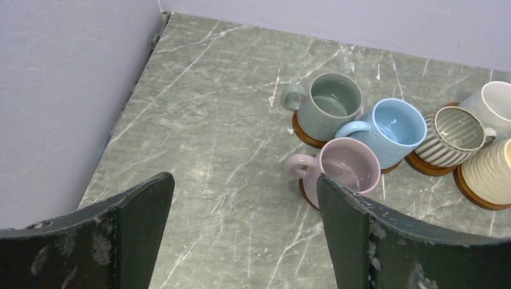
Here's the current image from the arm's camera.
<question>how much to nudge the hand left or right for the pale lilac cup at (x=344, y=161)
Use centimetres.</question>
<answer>Right 15 centimeters</answer>
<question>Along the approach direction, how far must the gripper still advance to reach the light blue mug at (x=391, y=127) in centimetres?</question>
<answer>24 centimeters</answer>
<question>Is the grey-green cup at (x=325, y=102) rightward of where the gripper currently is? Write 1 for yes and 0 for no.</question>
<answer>1</answer>
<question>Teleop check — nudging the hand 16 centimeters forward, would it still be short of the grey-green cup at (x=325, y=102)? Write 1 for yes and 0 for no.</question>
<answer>1</answer>
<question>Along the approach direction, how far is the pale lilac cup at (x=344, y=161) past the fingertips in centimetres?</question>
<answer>17 centimeters</answer>
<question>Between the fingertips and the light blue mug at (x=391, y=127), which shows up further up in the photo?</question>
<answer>The light blue mug at (x=391, y=127)</answer>
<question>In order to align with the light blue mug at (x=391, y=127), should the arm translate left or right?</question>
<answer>Right</answer>
